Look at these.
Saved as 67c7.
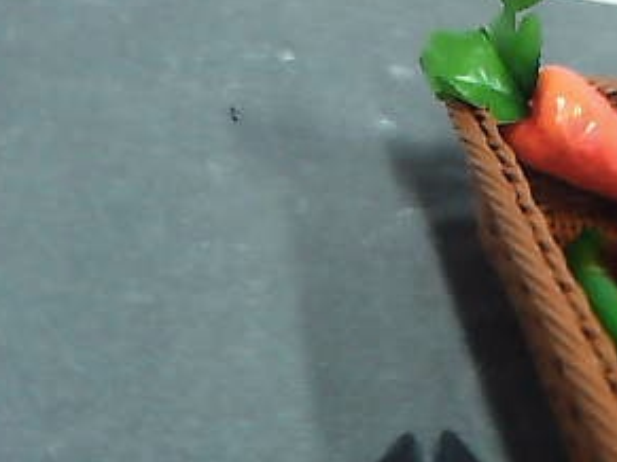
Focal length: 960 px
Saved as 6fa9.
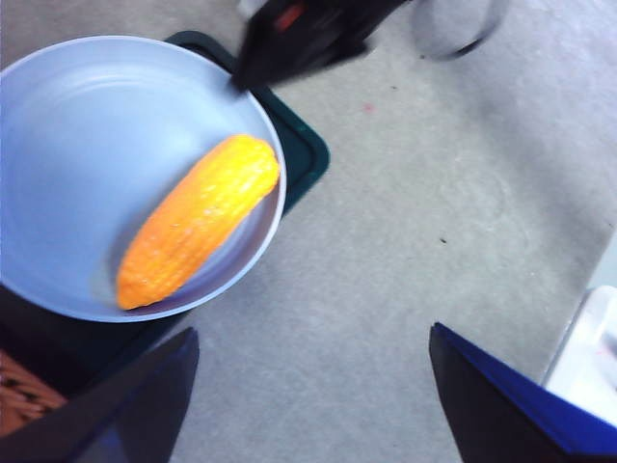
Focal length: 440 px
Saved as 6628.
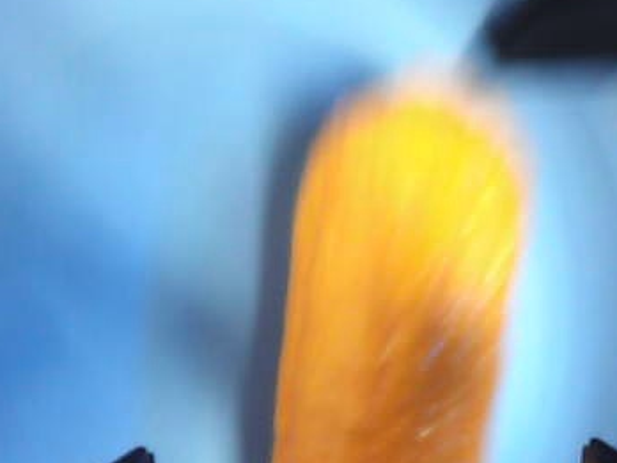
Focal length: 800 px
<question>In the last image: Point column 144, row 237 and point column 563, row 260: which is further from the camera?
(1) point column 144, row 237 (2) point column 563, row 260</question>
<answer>(2)</answer>
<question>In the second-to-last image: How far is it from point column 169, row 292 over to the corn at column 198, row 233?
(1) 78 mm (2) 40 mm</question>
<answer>(2)</answer>
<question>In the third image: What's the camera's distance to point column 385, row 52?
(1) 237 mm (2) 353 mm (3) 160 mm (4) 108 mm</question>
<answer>(1)</answer>
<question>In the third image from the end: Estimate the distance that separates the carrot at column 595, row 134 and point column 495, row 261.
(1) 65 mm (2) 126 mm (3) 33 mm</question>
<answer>(1)</answer>
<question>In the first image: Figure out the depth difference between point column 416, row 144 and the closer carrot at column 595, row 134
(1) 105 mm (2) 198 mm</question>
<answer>(1)</answer>
